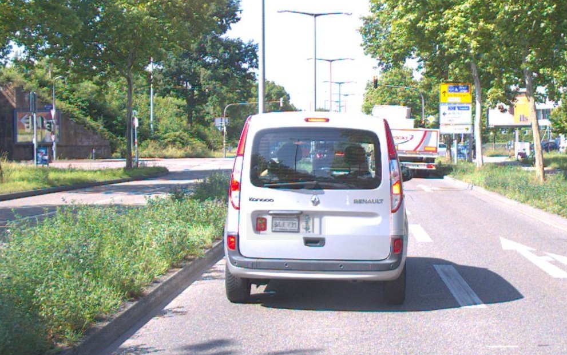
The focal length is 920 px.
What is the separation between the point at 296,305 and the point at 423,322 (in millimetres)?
1330

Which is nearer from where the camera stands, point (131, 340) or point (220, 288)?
point (131, 340)

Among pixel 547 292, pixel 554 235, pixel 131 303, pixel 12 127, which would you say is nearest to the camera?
pixel 131 303

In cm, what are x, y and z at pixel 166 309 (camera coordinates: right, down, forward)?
(-106, 114, 852)

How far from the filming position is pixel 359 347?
689 cm

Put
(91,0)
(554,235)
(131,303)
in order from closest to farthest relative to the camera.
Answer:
(131,303)
(554,235)
(91,0)

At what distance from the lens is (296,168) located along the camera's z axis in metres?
10.1

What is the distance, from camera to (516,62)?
109 feet

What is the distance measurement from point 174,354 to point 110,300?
1073mm

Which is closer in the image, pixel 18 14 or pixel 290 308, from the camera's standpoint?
pixel 290 308

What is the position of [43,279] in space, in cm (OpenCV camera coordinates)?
(-181, 73, 718)

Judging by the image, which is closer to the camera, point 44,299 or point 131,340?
point 44,299

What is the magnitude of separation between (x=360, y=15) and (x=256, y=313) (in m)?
51.4

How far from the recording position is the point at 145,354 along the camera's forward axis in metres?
7.14

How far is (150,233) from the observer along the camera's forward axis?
10647 mm

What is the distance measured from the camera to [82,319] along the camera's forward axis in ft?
22.1

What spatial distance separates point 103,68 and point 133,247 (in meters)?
42.1

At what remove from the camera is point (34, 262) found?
26.1ft

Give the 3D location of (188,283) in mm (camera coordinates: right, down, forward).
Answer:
(-1007, 1077, 10023)

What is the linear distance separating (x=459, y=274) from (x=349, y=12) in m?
55.8

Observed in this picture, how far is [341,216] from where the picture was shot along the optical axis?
805 centimetres

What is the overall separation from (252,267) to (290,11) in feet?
191

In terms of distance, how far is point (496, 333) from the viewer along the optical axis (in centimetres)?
744
